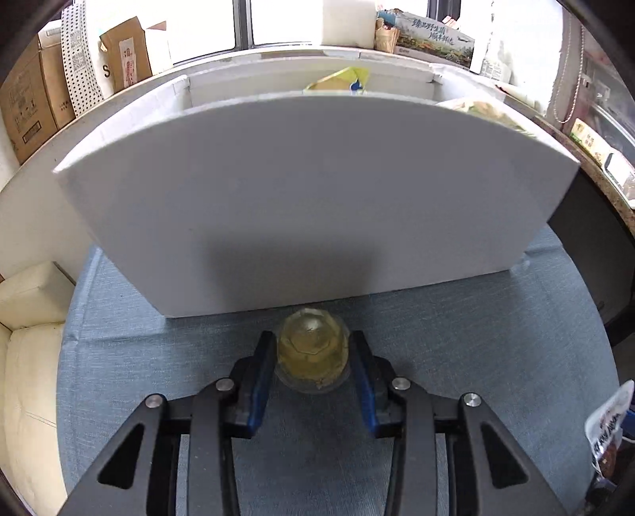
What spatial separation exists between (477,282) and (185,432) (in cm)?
20.6

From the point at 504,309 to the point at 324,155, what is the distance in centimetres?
17.6

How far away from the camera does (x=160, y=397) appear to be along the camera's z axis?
0.067m

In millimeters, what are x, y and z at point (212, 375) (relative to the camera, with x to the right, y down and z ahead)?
(-58, 58, 124)

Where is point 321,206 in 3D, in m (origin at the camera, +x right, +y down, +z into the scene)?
(0.003, -0.026, 0.090)

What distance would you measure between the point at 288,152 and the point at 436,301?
136 millimetres

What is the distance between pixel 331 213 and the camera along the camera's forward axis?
0.306 ft

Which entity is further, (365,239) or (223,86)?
(223,86)

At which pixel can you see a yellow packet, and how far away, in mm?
(341, 81), 138 mm

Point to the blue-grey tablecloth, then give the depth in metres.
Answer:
(119, 357), 0.124 metres

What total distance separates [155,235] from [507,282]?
0.244 metres

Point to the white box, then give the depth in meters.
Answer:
(309, 198), 0.086 meters

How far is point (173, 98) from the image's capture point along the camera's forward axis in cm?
14.9

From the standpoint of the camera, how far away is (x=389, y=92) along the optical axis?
20.8 centimetres

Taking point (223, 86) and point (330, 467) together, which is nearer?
point (330, 467)

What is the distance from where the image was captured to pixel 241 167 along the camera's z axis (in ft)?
0.231

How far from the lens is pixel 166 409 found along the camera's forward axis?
0.211 ft

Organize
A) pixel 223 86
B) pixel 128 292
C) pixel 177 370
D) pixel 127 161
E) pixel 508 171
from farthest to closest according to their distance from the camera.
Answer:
pixel 223 86, pixel 128 292, pixel 177 370, pixel 508 171, pixel 127 161

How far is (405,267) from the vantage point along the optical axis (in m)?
0.134

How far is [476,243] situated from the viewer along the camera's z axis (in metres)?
0.125
